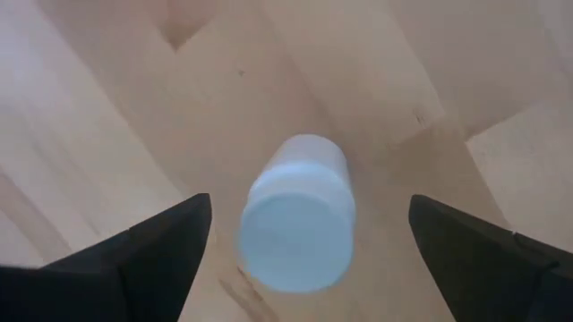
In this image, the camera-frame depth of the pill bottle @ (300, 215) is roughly 8.5cm.
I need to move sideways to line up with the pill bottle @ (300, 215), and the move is 0.6cm to the left.
